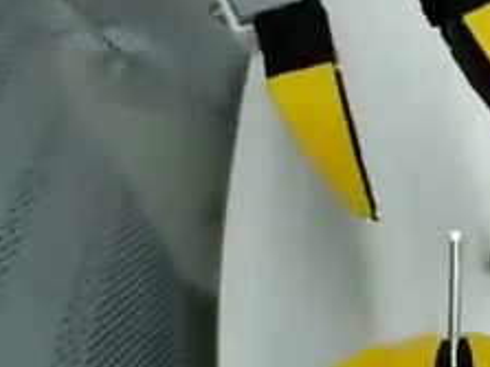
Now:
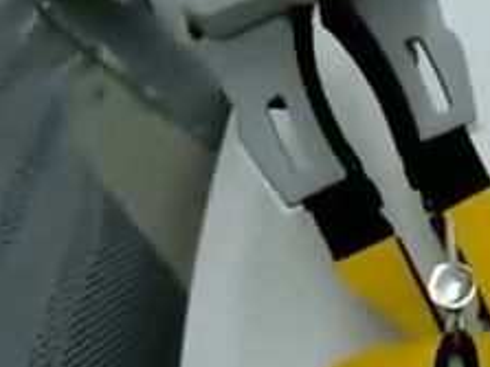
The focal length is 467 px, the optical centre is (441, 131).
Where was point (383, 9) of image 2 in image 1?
moved
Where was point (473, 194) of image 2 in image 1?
moved
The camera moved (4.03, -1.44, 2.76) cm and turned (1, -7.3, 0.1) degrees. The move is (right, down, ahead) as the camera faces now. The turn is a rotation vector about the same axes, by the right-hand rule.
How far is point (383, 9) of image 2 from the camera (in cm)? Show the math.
In image 1: it moved, so can't triangulate
Depth by eye ≈ 15.1 cm
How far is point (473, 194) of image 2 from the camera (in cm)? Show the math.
In image 1: it moved, so can't triangulate
Depth by eye ≈ 14.9 cm
